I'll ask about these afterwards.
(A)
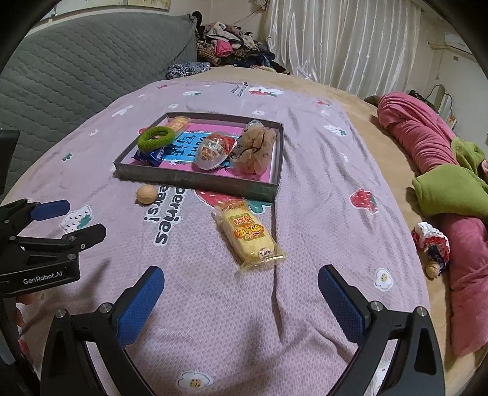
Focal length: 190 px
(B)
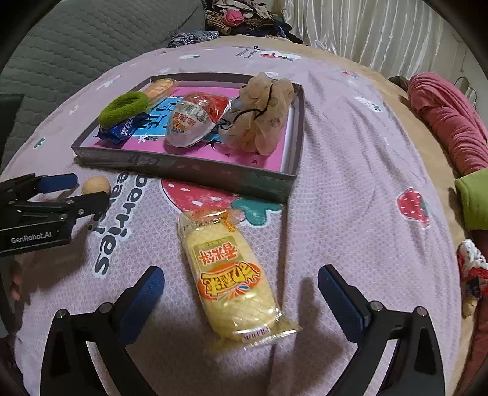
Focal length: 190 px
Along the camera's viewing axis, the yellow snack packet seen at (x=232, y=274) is 0.100 metres out.
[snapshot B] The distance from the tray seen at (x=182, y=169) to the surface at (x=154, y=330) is 0.135 metres.
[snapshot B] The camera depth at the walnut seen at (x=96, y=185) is 0.146 metres.
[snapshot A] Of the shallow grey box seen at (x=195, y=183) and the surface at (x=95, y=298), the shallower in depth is the surface at (x=95, y=298).
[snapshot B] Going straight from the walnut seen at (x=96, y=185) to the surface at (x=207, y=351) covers 0.178 metres.
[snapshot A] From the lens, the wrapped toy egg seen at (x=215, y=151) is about 0.288 metres away.
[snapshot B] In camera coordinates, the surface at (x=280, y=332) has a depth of 0.087 metres.
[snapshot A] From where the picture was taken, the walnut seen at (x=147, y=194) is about 0.250 metres away.
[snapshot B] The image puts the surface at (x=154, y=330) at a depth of 0.095 metres.
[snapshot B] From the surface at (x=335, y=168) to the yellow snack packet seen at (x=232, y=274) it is 0.162 metres.
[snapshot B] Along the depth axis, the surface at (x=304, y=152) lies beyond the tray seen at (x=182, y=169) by 0.036 metres.
